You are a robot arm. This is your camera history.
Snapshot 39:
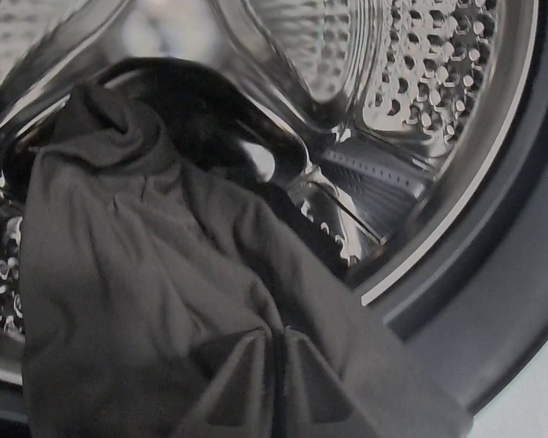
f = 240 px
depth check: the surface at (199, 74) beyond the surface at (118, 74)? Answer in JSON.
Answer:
{"value": true}
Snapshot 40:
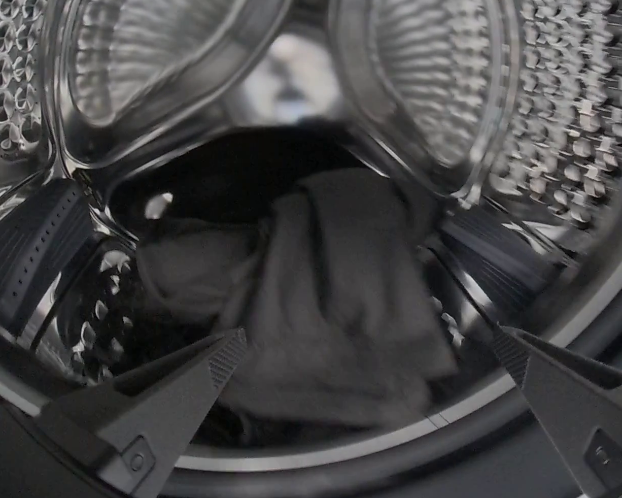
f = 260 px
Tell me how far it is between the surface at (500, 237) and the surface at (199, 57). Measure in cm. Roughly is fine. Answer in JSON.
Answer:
{"value_cm": 31}
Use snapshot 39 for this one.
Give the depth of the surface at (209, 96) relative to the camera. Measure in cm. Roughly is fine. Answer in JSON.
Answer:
{"value_cm": 22}
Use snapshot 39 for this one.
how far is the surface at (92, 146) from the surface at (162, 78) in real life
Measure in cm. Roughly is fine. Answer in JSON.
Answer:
{"value_cm": 12}
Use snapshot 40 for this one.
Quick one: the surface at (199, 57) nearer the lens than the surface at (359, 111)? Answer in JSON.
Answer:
{"value": true}
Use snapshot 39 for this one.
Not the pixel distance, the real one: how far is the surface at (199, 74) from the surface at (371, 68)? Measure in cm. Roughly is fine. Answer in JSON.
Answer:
{"value_cm": 23}
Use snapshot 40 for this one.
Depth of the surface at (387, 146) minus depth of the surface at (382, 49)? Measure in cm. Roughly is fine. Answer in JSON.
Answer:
{"value_cm": 6}
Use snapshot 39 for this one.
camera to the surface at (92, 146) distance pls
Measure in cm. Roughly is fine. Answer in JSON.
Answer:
{"value_cm": 11}
